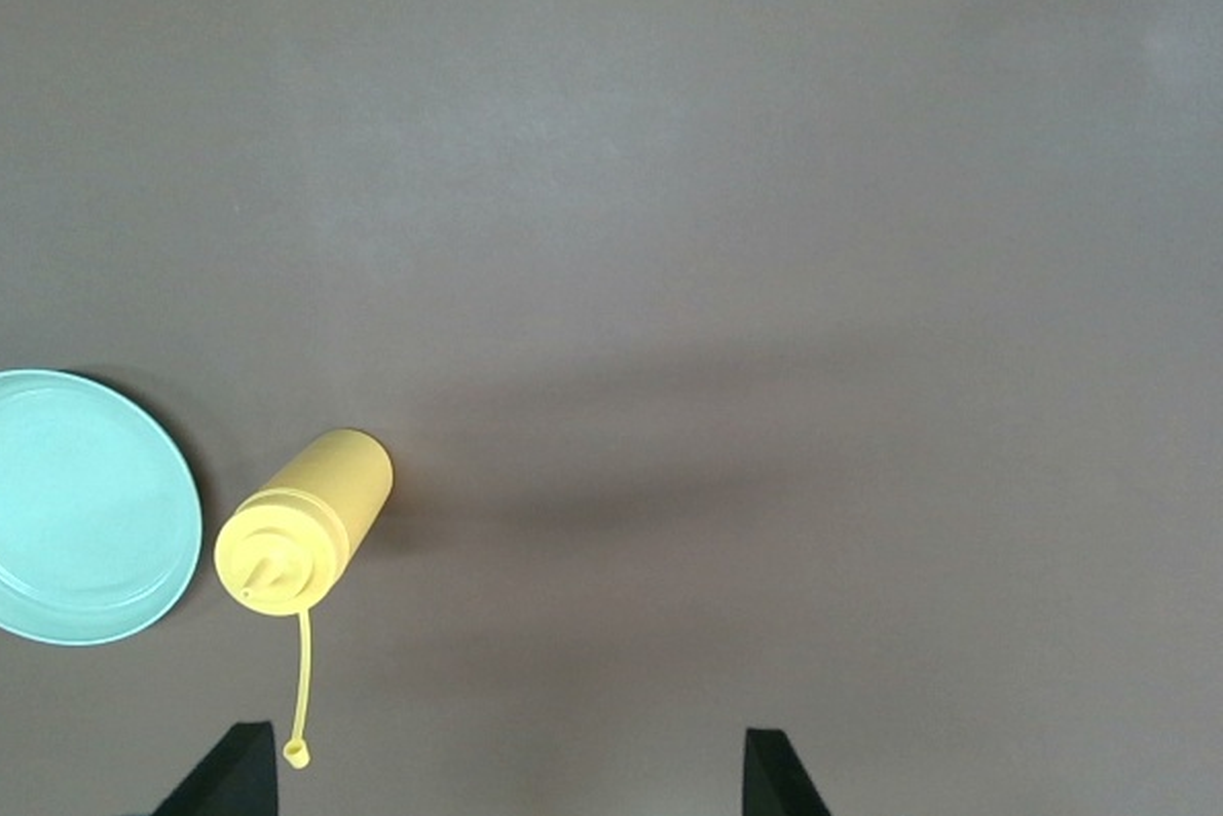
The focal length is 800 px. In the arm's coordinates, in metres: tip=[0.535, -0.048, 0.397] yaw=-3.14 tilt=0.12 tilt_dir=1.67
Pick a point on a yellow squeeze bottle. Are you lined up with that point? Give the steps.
Yellow squeeze bottle: at (284, 549)
Spot straight below the gripper: (542, 409)
Gap right in the picture ≈ -0.128 m
Gap up in the picture ≈ -0.040 m
Picture right, in the arm's axes = (cos(yaw), sin(yaw)) = (cos(-3.14), sin(-3.14)) = (-1.000, -0.002)
Picture up, in the arm's axes = (-sin(yaw), cos(yaw)) = (0.002, -1.000)
Move = gap right · picture right + gap up · picture up = -0.128 · (-1.000, -0.002) + (-0.040) · (0.002, -1.000) = (0.128, 0.040) m
New position = tip + move = (0.535, -0.048) + (0.128, 0.040) = (0.663, -0.008) m
Length of the move = √(0.128² + 0.040²) = 0.134 m
Lined up (within 0.02 m)? 0.134 ≥ 0.02, so no
